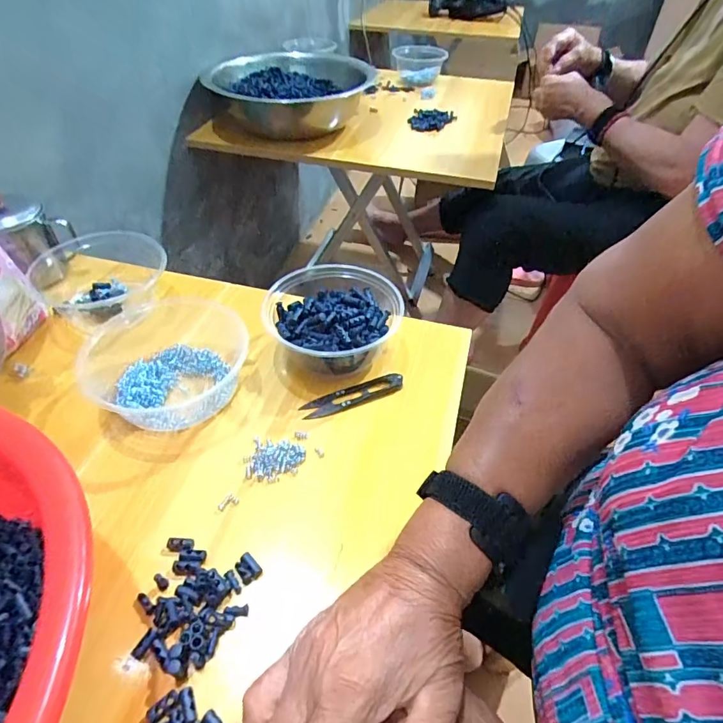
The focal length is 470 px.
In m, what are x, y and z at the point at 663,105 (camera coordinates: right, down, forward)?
(0.524, -0.445, 0.810)

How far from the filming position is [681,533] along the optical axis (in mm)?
186

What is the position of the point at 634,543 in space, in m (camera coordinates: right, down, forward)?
(0.120, 0.080, 0.206)

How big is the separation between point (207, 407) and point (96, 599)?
16.7 cm

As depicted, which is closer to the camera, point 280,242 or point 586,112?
point 586,112

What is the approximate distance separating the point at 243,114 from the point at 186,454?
2.291 ft

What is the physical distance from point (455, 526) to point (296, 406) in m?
0.208

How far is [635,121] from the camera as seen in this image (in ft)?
2.676

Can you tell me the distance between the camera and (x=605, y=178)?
2.751 feet

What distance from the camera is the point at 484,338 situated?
1.232m

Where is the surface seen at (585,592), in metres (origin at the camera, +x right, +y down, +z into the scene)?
(0.128, 0.132, 0.267)

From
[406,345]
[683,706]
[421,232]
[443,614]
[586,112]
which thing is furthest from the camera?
[421,232]

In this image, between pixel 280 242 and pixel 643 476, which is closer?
pixel 643 476

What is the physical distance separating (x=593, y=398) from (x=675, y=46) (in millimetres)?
975

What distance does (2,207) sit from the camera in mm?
510

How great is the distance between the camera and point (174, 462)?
0.400 m

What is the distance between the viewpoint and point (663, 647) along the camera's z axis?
19.2cm

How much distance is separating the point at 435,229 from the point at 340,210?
408 millimetres

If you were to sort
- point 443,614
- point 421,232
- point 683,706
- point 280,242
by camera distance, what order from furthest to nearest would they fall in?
point 421,232, point 280,242, point 443,614, point 683,706

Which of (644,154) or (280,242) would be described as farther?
(280,242)

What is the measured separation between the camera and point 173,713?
27.8cm

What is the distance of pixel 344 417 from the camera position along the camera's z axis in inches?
17.30
